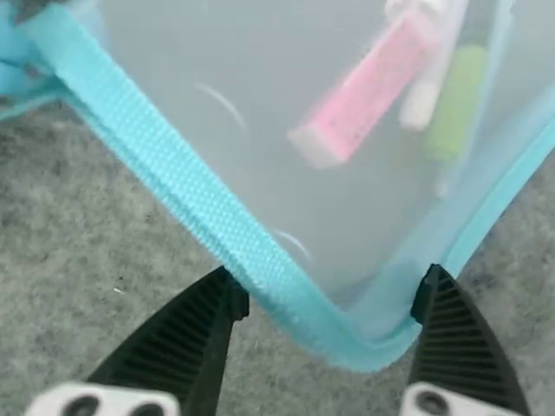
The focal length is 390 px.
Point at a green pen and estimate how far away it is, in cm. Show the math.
Pixel: (455, 104)
Endpoints: (439, 159), (476, 45)
Size in pixels = √((476 − 439)² + (159 − 45)²) = 120 px
Physical size ≈ 5.0 cm
Depth = focal length × physical size ÷ size in pixels = 390 × 5.0 ÷ 120 = 16.2 cm
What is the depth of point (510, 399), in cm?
7.5
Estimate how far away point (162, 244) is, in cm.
15.6
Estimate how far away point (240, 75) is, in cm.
14.8
